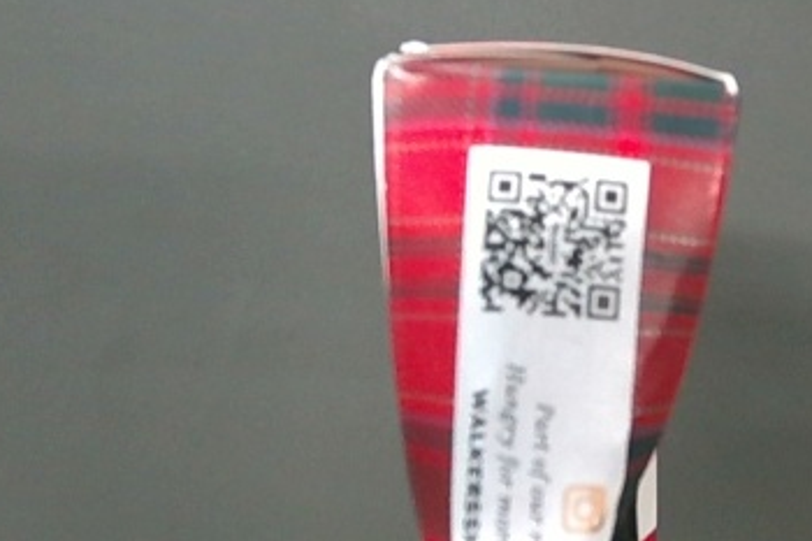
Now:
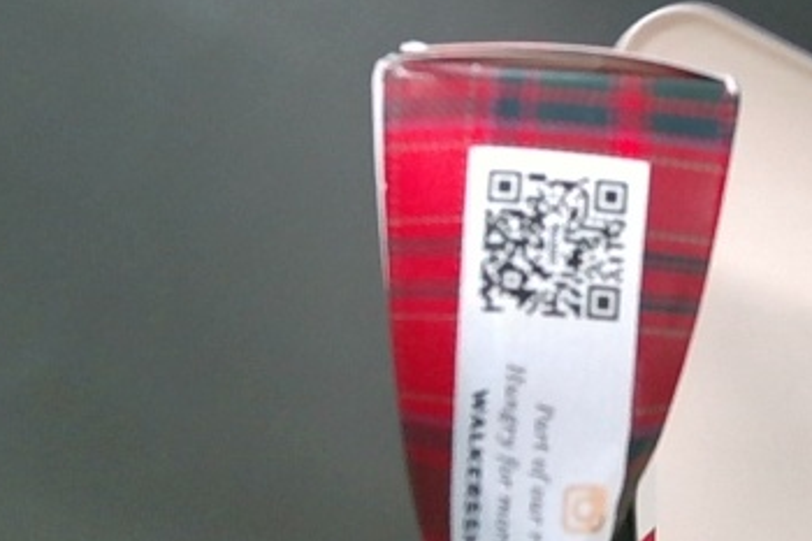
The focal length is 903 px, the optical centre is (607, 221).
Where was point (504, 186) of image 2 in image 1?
moved
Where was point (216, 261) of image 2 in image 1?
out of view
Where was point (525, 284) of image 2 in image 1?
moved
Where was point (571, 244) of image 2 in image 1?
moved
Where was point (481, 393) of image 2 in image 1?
moved
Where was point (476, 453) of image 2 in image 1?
moved
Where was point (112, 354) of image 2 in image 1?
out of view
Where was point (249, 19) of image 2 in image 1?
out of view
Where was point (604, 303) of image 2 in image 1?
moved
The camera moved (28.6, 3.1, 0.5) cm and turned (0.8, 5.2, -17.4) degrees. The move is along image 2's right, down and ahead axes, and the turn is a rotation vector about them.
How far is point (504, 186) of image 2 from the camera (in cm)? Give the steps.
Match in image 1: it moved, so can't triangulate
Depth by eye ≈ 9.5 cm
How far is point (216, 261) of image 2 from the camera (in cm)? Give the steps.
Match in image 1: out of view, so can't triangulate
Depth by eye ≈ 41.0 cm
